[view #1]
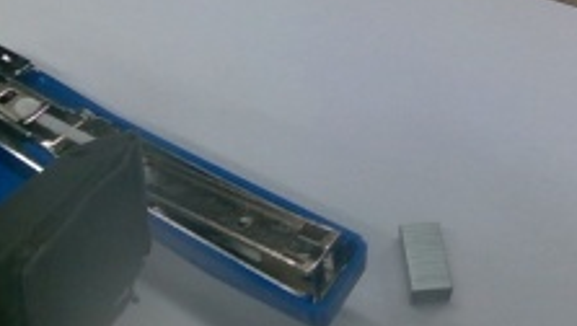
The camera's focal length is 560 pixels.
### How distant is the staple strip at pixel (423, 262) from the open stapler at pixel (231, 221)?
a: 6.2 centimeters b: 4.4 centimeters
a

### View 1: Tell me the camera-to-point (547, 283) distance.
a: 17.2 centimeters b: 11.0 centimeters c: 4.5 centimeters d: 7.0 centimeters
a

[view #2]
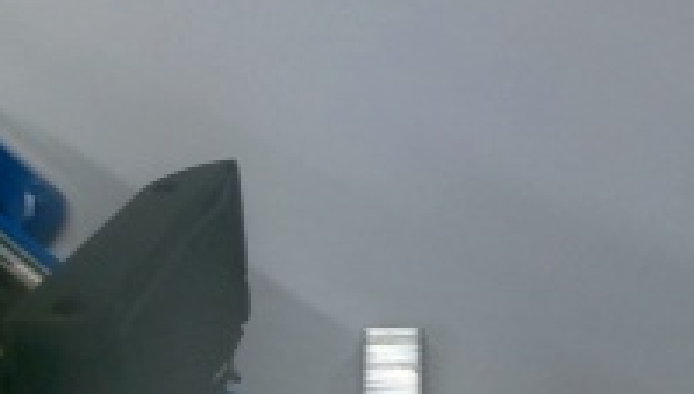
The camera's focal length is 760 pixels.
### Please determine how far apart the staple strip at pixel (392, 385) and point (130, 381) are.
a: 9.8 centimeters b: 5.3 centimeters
a

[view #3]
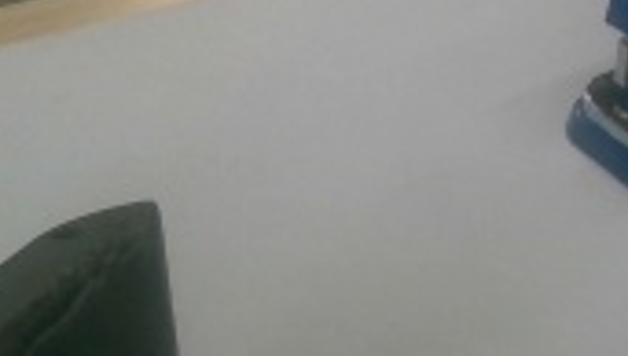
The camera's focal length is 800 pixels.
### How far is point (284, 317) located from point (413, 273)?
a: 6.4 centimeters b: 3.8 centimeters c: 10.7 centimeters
b

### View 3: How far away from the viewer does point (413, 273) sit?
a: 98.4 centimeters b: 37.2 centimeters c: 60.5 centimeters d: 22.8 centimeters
d

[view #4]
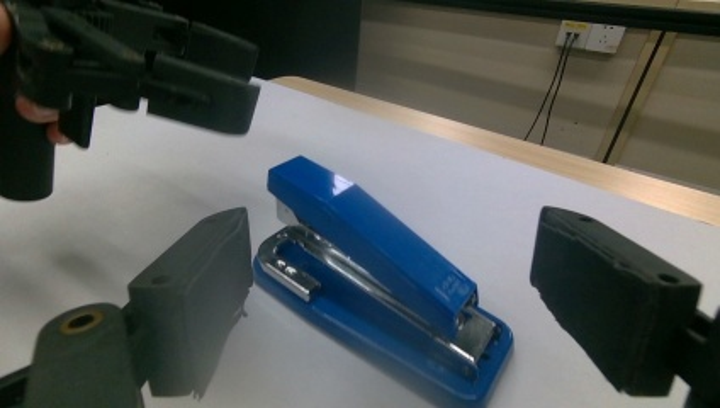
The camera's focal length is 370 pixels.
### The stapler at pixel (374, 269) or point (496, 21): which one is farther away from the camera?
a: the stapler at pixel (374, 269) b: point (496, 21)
b

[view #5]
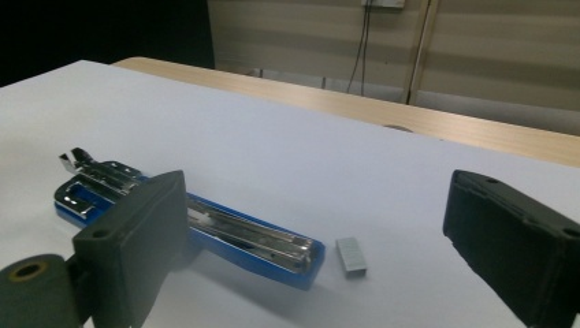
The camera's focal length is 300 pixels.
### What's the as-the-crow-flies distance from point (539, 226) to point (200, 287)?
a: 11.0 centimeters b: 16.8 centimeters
b

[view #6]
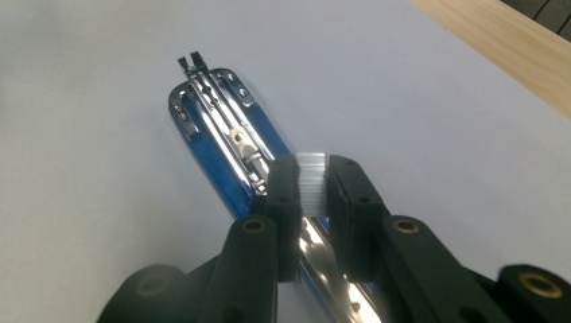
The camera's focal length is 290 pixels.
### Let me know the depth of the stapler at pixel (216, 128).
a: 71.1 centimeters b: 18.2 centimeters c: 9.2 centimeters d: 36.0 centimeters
b

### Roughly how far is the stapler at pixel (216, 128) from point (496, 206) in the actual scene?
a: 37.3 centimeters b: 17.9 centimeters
b

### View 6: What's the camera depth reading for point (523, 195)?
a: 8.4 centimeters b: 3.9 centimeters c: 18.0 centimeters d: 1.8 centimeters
c

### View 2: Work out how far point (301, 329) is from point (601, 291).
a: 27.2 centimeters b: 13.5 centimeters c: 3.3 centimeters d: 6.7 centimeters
d

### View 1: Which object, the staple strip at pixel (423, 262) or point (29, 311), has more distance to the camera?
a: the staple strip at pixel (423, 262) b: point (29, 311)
a

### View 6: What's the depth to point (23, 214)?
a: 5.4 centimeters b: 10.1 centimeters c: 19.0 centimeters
c

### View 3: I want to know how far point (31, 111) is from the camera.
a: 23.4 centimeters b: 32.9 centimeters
b

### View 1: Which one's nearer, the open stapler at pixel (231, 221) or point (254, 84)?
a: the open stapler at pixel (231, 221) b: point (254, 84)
a

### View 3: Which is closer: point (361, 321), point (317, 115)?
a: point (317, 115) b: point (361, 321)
b

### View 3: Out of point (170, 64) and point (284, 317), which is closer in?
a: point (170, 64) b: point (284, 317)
b

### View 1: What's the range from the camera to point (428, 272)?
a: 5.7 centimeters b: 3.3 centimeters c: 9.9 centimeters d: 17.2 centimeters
d

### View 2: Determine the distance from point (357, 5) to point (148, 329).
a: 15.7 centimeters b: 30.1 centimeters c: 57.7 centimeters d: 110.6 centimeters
a

